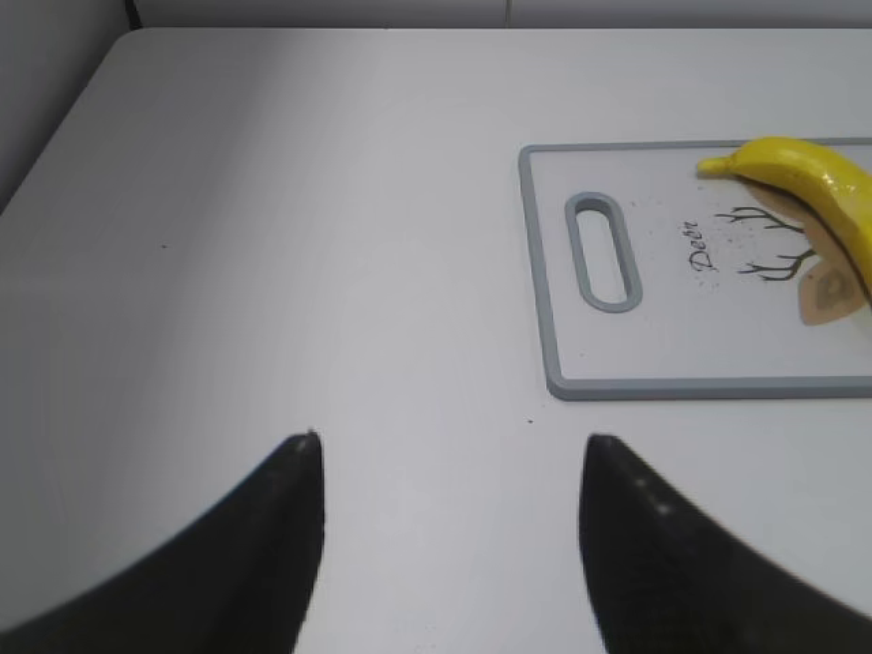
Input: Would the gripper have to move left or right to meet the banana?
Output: right
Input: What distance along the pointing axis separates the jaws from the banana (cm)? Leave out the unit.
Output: 36.2
